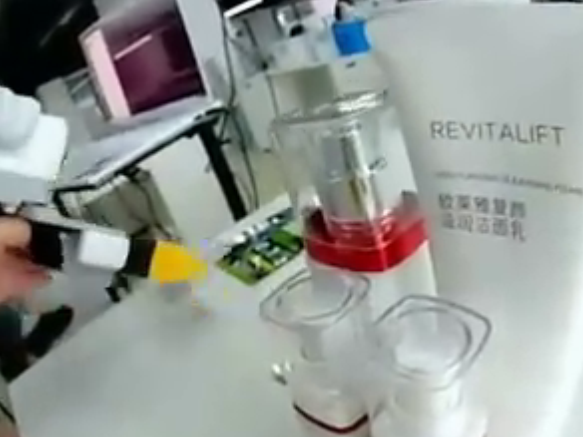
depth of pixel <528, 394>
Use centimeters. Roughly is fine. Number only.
10
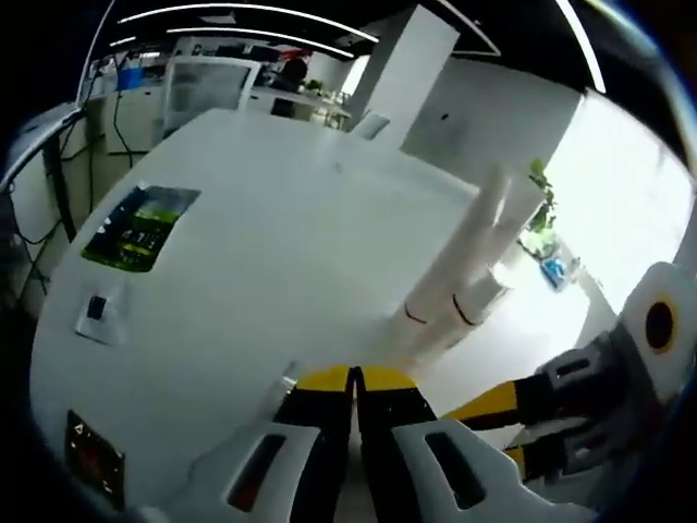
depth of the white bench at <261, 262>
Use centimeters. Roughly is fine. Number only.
23
